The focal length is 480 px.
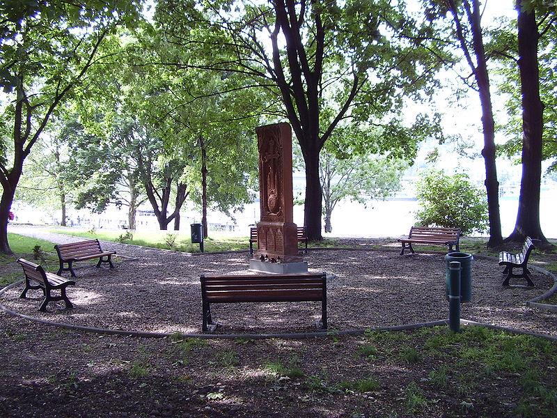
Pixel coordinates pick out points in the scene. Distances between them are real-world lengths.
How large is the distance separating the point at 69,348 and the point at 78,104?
15160 mm

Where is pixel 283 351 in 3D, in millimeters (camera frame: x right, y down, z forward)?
(61, 1655, 5531)

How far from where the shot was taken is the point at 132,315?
7.41 meters

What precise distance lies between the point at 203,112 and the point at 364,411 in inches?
652

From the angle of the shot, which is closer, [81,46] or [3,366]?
[3,366]

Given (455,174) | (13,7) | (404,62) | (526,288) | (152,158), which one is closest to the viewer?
(13,7)

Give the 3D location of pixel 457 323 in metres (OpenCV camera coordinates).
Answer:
(2.28, 1.47, 6.09)

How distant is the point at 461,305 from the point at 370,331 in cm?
229

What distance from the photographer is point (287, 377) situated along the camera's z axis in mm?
4719

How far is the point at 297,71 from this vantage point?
54.7 feet

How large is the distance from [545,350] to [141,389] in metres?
4.36

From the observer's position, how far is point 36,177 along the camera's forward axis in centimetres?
4266

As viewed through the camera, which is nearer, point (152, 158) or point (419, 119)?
point (419, 119)

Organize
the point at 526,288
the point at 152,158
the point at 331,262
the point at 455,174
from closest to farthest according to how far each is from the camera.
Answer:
1. the point at 526,288
2. the point at 331,262
3. the point at 455,174
4. the point at 152,158

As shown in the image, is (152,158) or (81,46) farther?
(152,158)

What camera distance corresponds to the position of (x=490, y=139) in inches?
578

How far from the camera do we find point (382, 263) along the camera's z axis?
12.7 metres

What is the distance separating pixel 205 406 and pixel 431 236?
36.0 ft

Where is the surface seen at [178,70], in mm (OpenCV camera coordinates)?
(-3859, -5365, 18375)

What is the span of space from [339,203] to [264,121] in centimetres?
1921

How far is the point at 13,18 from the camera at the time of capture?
17.3 feet

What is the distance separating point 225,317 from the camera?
23.7ft

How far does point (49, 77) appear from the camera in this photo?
17422mm
